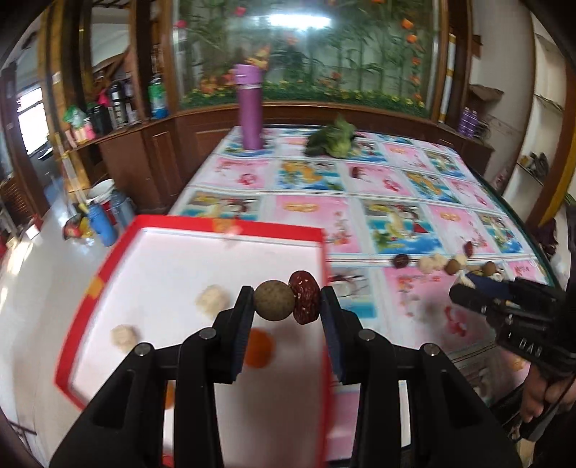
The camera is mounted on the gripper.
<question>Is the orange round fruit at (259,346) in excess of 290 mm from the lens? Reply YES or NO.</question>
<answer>NO</answer>
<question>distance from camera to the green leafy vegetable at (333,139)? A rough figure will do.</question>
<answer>Roughly 451 mm.</answer>
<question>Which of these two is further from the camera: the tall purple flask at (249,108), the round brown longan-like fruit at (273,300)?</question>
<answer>The tall purple flask is further.</answer>
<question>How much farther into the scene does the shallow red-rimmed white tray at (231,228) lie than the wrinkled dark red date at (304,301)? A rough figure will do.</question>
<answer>That's about 144 mm.</answer>
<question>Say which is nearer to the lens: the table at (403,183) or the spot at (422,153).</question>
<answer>That would be the table at (403,183).</answer>
